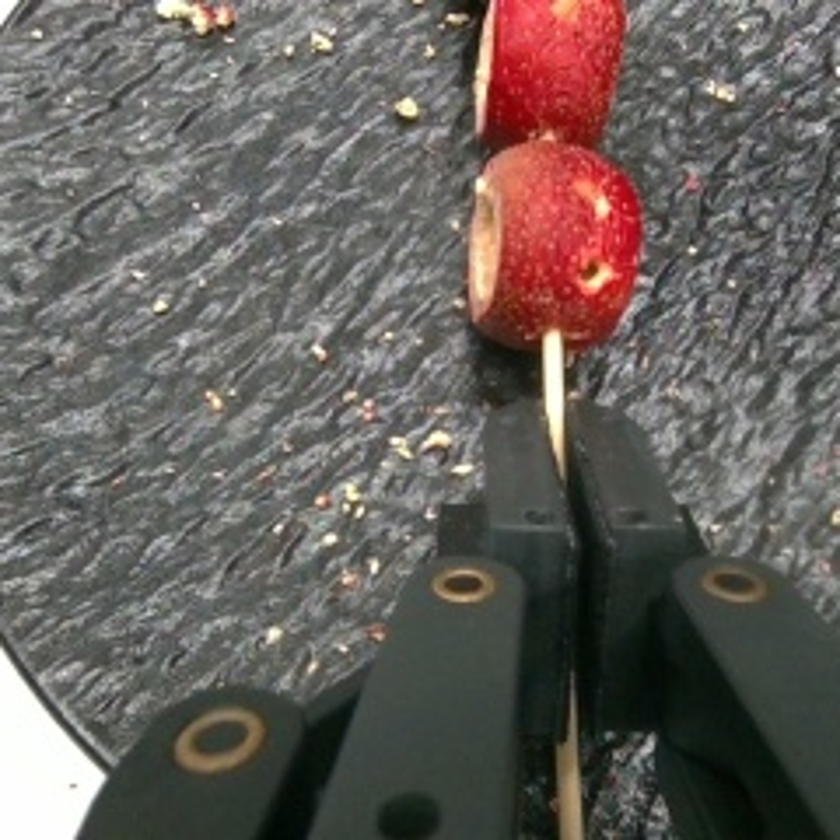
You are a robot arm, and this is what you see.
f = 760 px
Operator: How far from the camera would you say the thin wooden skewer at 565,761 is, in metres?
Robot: The thin wooden skewer at 565,761 sits about 0.082 metres away.
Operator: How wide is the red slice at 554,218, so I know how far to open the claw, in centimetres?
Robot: I'd estimate 2.2 centimetres.
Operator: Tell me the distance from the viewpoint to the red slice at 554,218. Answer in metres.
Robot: Maybe 0.094 metres.
